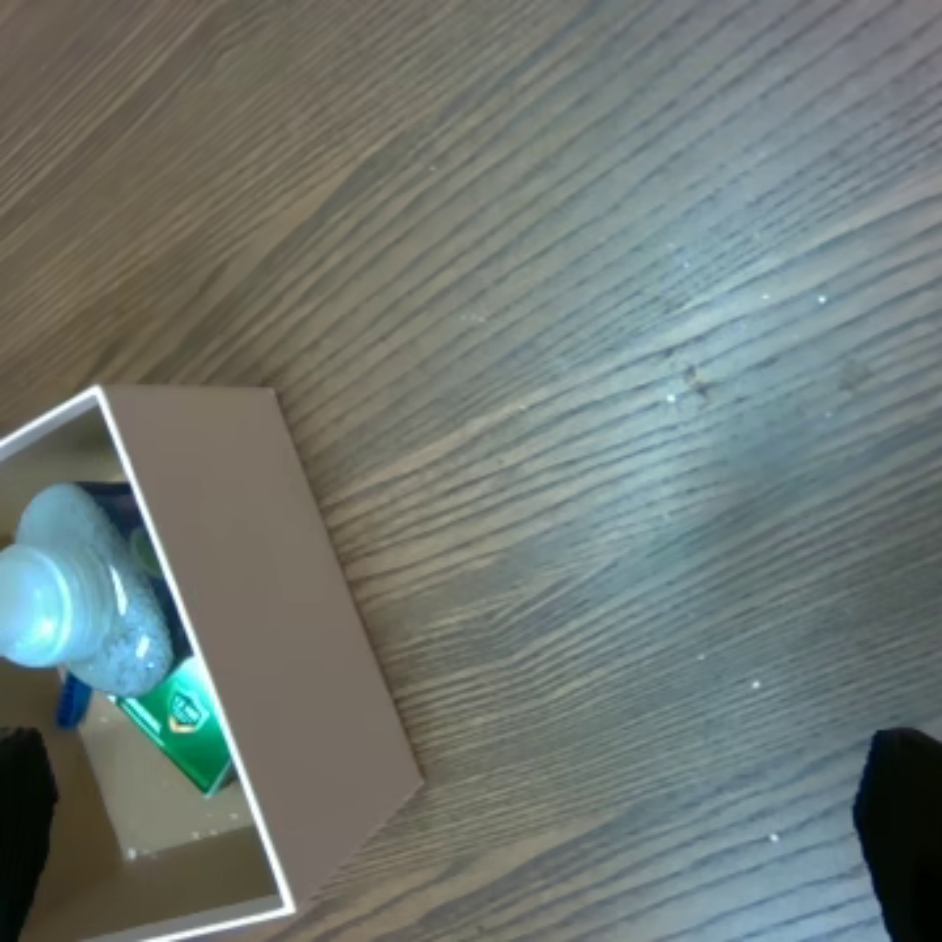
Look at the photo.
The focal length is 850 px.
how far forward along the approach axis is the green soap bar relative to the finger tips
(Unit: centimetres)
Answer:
22.4 centimeters more.
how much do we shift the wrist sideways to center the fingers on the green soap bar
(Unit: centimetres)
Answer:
12.0 centimeters left, roughly.
